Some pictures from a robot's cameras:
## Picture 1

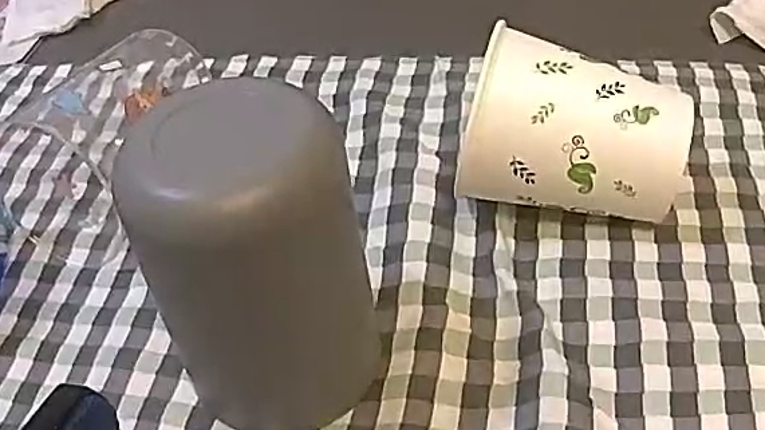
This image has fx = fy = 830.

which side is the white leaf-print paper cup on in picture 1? right
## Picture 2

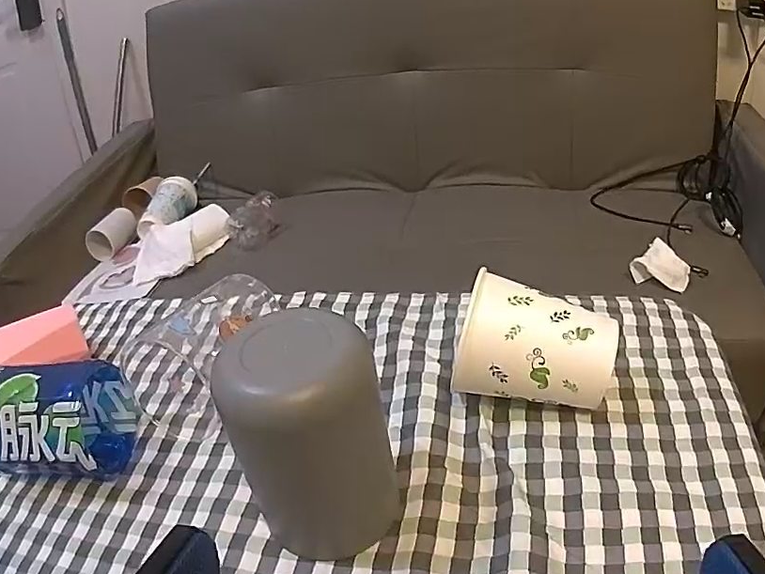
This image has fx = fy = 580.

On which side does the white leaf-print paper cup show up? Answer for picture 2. right
